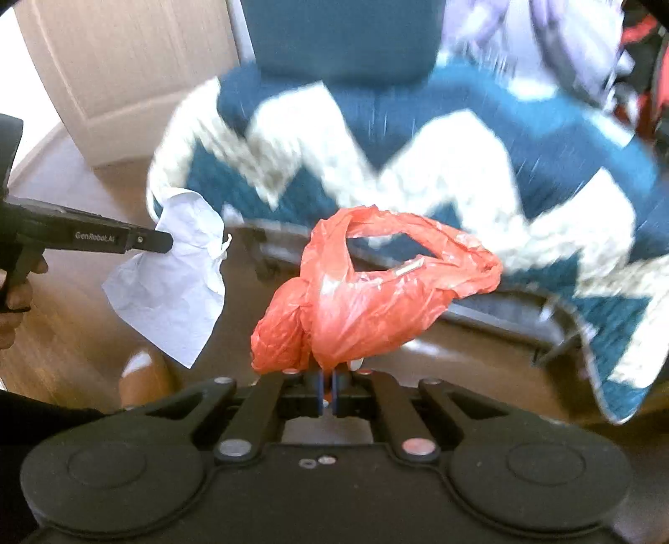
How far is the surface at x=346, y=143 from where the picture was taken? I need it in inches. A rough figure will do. 10 in
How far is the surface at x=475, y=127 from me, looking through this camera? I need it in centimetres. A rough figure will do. 22 cm
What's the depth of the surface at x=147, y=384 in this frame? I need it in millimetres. 439 mm
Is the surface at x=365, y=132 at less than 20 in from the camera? yep
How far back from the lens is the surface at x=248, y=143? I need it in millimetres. 288 mm
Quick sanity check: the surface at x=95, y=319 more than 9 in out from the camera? yep
